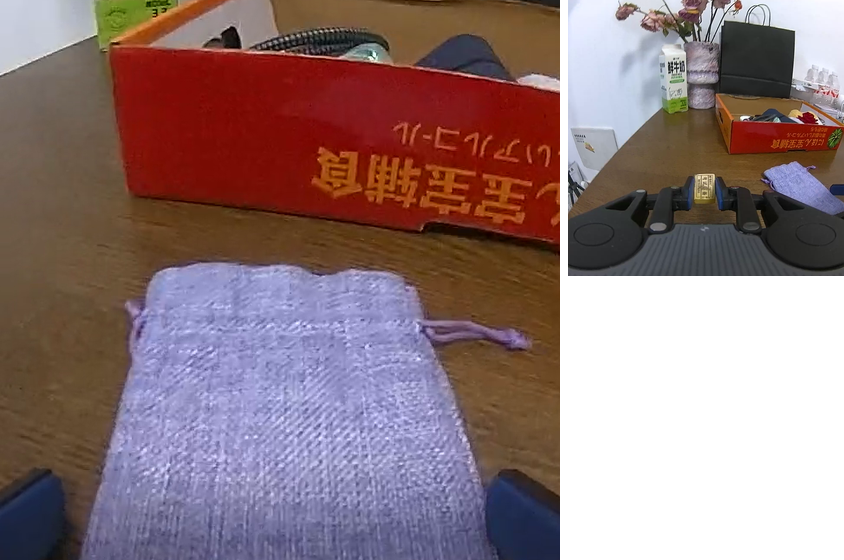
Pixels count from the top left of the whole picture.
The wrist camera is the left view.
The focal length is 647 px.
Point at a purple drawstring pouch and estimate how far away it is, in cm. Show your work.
Location: (277, 445)
Edge pixels: (103, 465), (477, 462)
Apparent span = sqrt((477 - 103)^2 + (465 - 462)^2) = 374 px
True span ≈ 9.6 cm
Distance from the camera = focal length * true span / apparent span = 647 * 9.6 / 374 = 16.6 cm
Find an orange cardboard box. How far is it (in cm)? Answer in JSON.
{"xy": [451, 169], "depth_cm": 23.3}
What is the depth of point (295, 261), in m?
0.240
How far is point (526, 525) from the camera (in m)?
0.114
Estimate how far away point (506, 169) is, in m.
0.227
